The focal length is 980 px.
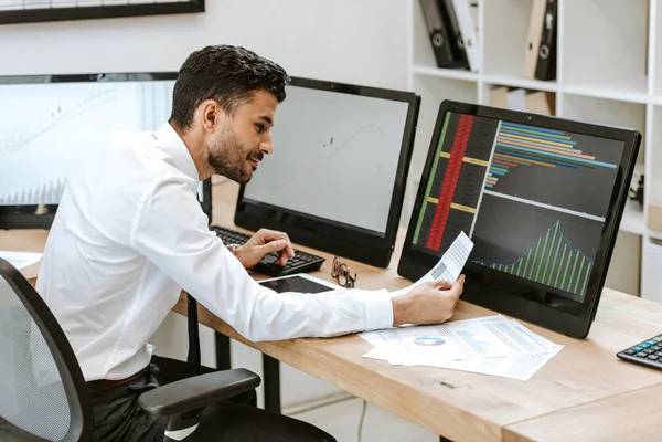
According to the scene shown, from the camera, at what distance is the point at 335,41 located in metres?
3.41

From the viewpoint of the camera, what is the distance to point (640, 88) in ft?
9.30

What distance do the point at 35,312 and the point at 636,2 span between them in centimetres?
215

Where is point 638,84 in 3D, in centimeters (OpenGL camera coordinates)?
(91, 40, -292)

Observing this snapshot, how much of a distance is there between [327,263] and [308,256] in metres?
0.05

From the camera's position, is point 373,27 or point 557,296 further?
point 373,27

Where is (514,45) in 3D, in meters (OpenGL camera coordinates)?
(0.60, 0.57, -3.24)

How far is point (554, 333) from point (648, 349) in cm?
19

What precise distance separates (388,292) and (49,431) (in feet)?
2.49

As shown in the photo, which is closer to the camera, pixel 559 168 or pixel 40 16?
pixel 559 168

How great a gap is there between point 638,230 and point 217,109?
1406 millimetres

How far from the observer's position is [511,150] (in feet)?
6.54

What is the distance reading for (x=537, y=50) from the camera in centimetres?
304

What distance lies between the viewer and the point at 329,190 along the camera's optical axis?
2.42 m

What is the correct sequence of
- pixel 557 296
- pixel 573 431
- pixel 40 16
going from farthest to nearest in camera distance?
pixel 40 16 → pixel 557 296 → pixel 573 431

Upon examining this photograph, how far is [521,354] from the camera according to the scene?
5.71 feet

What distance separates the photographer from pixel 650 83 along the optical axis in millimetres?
2637

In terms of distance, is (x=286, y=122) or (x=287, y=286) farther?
(x=286, y=122)

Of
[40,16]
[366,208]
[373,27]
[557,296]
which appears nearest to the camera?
[557,296]

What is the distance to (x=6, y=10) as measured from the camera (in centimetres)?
285

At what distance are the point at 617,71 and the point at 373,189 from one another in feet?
3.62

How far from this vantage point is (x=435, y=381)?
162 cm

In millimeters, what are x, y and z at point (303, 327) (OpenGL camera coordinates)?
(-50, -196, -1816)
